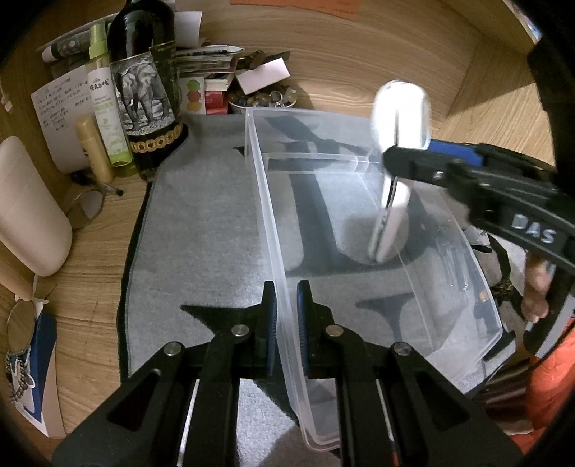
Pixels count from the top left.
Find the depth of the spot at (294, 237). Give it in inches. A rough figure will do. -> 8 in
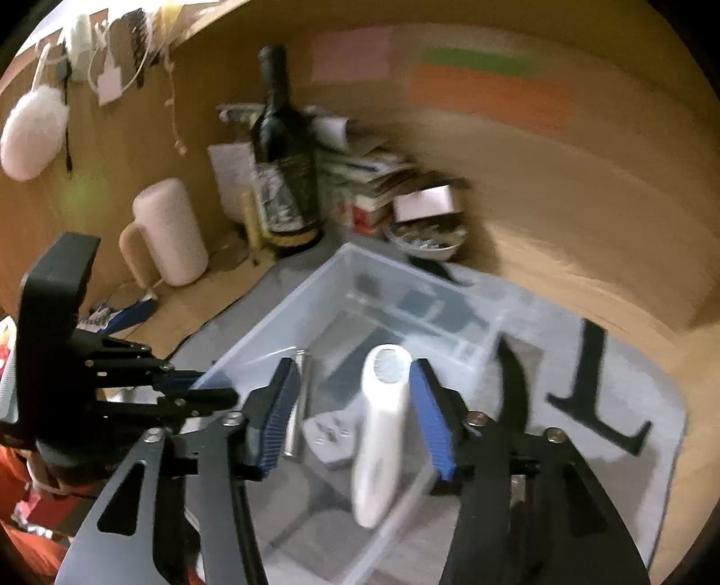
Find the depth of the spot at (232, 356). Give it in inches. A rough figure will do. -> 7 in
